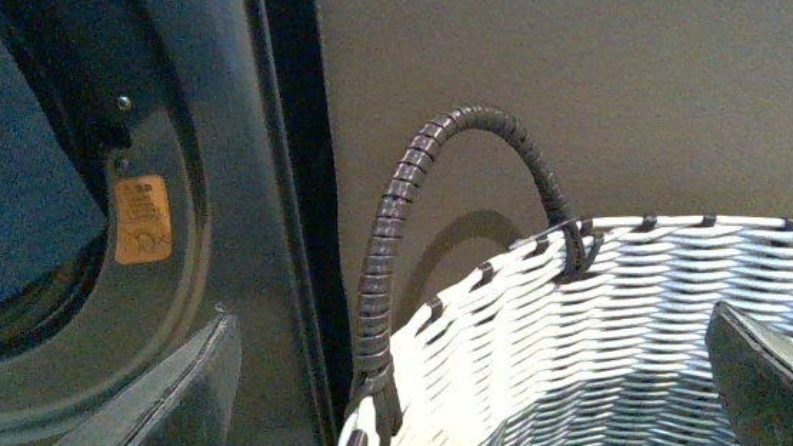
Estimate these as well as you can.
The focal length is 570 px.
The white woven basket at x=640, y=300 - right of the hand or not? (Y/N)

Y

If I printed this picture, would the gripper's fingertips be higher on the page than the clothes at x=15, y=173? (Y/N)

N.

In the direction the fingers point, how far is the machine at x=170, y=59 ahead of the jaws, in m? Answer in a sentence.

The machine at x=170, y=59 lies ahead of the gripper tips, along the gripper axis, by 0.212 m.

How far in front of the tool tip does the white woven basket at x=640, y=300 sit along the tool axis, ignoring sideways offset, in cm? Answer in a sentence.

Along where the gripper points, the separation between its tips and the white woven basket at x=640, y=300 is 17.4 cm.

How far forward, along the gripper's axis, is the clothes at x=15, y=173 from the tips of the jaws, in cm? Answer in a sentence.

The clothes at x=15, y=173 lies ahead of the gripper tips, along the gripper axis, by 16.5 cm.

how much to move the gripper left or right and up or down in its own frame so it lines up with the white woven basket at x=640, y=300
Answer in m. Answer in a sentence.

To line the gripper up with the white woven basket at x=640, y=300 in its own frame, it should move 0.121 m to the right and 0.145 m down.

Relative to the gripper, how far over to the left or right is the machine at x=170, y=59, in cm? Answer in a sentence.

I need to move sideways to line up with the machine at x=170, y=59, and the move is 13.4 cm to the left.

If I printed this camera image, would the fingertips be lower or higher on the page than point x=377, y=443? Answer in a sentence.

The fingertips are higher in the camera image.

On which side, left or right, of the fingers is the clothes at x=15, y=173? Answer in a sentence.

Measured against the claw, the clothes at x=15, y=173 lies left.

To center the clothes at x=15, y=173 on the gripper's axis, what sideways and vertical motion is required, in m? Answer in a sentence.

The alignment correction needed for the clothes at x=15, y=173 in the gripper frame is 0.201 m to the left and 0.058 m down.

